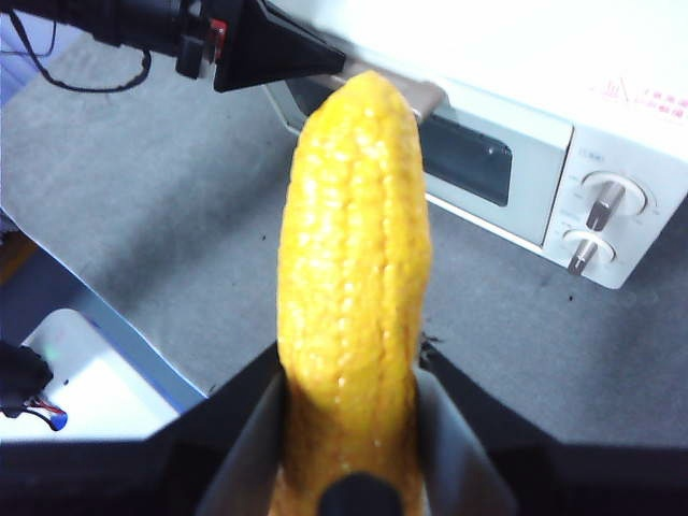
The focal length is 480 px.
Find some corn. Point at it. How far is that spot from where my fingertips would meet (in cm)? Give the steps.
Where the fingertips would meet: at (352, 349), depth ≈ 13.4 cm
Corn: at (349, 237), depth ≈ 9.8 cm
Forward = object depth - fingertip depth = 9.8 - 13.4 = -3.6 cm
Right of the fingertips ≈ 0.0 cm
Down from the fingertips ≈ -3.0 cm
Straight-line distance = √(forward² + right² + down²) = √((-3.6)² + 0.0² + (-3.0)²) = 4.7 cm
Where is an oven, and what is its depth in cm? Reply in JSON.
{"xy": [538, 141], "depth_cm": 28.7}
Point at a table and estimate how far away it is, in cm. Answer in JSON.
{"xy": [214, 214], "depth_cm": 53.4}
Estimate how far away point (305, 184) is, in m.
0.103
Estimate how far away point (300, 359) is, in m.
0.102
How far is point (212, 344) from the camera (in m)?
0.470
